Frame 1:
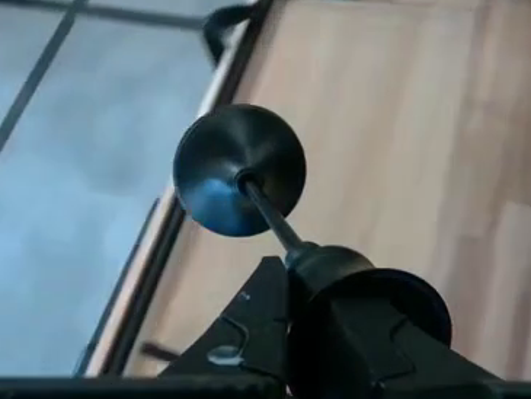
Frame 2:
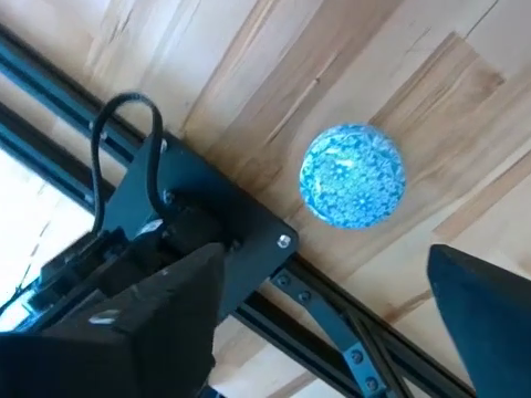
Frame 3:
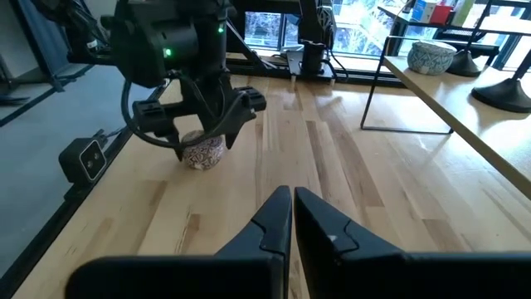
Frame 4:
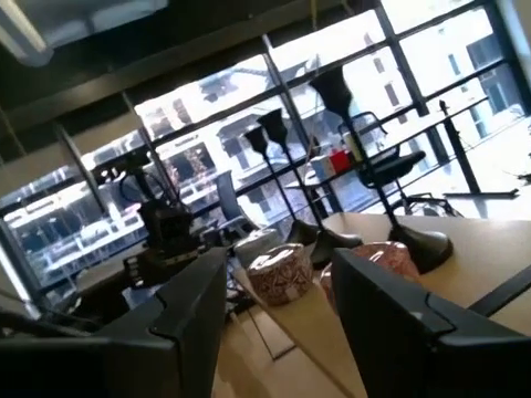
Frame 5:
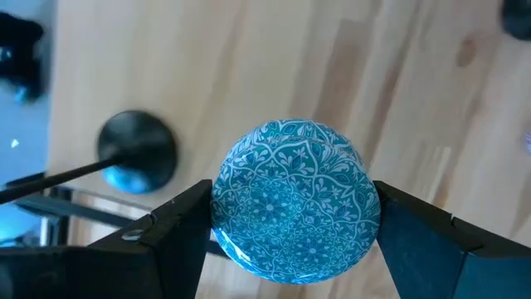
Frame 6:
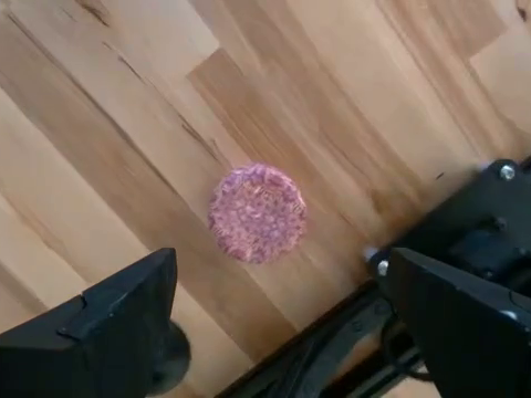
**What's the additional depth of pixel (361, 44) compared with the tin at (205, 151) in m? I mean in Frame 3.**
Roughly 2.92 m.

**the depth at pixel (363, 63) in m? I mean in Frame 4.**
Its depth is about 3.81 m.

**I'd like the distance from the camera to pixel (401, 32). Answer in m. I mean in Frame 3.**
2.52 m.

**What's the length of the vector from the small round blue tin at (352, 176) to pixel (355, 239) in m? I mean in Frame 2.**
That's roughly 0.09 m.

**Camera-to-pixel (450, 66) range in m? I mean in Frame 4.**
I'd say 4.14 m.

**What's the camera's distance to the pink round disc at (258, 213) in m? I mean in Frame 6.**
The pink round disc at (258, 213) sits about 0.23 m away.

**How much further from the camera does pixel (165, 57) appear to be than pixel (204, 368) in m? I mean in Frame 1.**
I'd say 2.00 m.

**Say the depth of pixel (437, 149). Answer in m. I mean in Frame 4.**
Close to 3.81 m.

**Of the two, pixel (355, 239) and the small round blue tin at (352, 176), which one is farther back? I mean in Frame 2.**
The farther one is pixel (355, 239).

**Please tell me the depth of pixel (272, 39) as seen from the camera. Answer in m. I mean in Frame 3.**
Around 3.43 m.

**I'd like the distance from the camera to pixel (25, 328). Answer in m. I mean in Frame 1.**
Its depth is about 1.63 m.

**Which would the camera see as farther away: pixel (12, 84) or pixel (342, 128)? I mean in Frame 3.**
Pixel (12, 84), by depth.

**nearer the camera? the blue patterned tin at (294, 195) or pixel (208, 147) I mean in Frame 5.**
The blue patterned tin at (294, 195).

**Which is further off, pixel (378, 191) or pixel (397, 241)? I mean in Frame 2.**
Pixel (397, 241) is the farther one.

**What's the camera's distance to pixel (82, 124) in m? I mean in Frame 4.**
3.16 m or so.

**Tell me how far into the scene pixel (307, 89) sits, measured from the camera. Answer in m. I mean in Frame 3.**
0.71 m or so.

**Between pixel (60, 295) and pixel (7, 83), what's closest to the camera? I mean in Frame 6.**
Pixel (7, 83) is nearer the lens.

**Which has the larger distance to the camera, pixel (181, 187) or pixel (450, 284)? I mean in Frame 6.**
Pixel (181, 187) is farther.

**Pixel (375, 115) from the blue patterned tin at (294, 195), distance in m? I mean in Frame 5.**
Around 0.29 m, point to point.

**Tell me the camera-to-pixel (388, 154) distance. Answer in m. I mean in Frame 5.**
Roughly 0.35 m.

